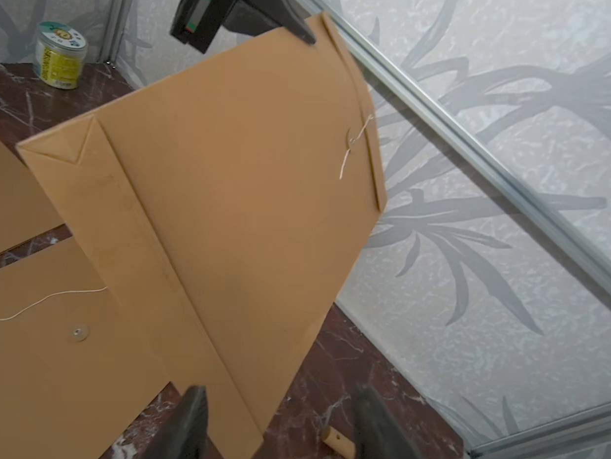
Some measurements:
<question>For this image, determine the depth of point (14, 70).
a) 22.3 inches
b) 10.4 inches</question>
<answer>a)</answer>
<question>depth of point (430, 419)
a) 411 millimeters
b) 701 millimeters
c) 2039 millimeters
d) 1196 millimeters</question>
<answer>b)</answer>
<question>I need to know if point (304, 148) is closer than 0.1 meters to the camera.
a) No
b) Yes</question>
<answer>a)</answer>
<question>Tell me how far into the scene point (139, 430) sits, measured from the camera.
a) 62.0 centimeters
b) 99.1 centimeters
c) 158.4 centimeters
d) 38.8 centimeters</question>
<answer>d)</answer>
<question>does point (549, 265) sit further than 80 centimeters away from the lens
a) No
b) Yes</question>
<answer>a)</answer>
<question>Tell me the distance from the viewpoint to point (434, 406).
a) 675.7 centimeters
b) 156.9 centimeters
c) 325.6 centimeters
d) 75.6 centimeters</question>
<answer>d)</answer>
